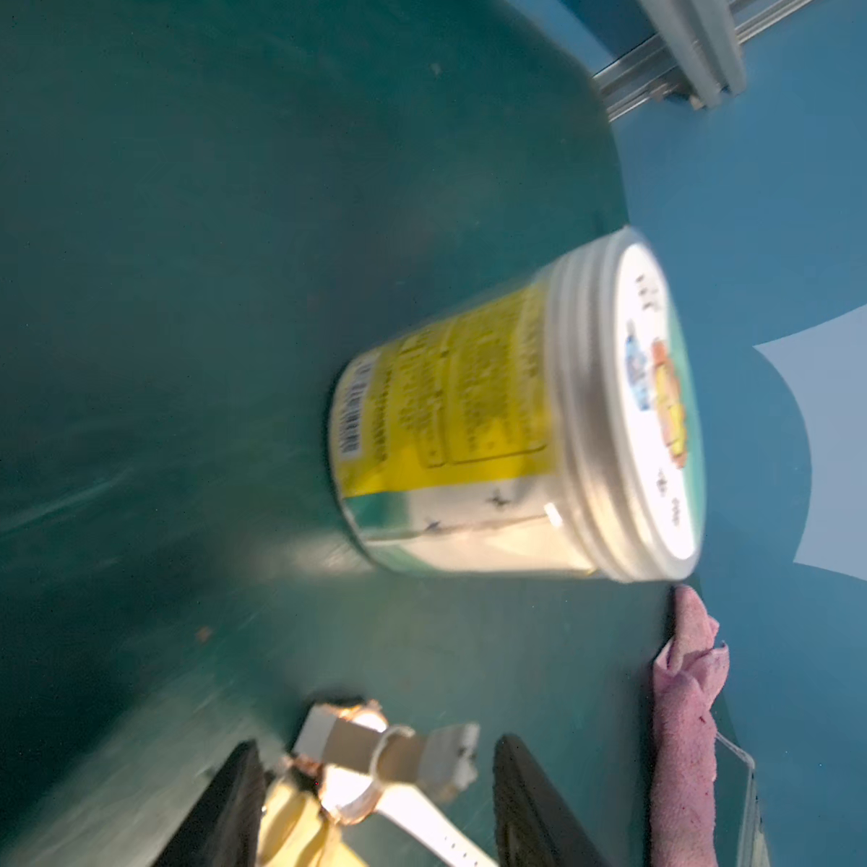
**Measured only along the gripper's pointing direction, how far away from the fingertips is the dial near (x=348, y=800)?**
22mm

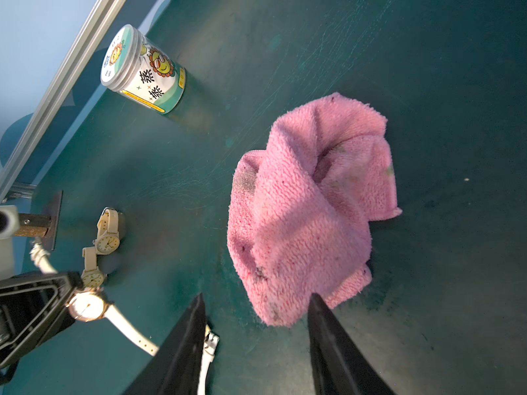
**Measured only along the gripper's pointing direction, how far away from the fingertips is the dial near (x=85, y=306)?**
65mm

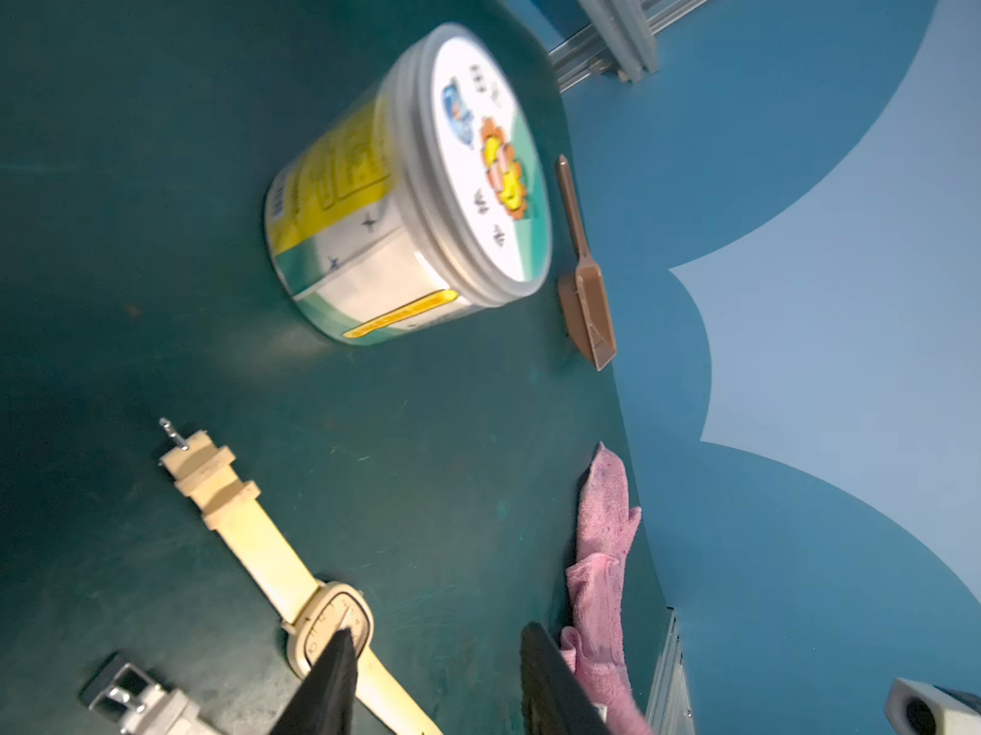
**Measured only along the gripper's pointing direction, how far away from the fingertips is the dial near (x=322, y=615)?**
47mm

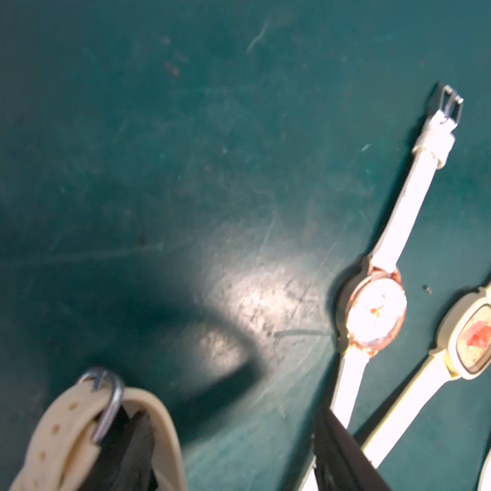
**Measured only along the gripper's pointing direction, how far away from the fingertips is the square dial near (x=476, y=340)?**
44mm

